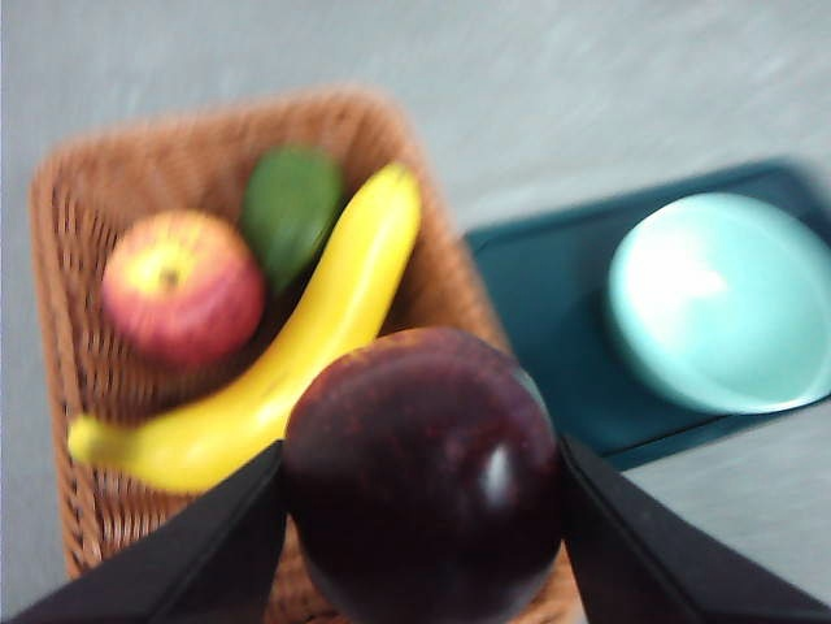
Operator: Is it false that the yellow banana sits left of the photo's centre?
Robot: No.
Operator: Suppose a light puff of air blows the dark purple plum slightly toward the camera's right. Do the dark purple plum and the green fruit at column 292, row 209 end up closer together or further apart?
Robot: Further apart.
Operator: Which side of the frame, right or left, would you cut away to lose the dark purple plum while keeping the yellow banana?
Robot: Right.
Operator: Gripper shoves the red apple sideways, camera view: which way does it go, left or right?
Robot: Left.
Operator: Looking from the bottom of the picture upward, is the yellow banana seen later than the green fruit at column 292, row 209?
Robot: No.
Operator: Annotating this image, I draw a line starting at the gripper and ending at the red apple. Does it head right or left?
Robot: Left.
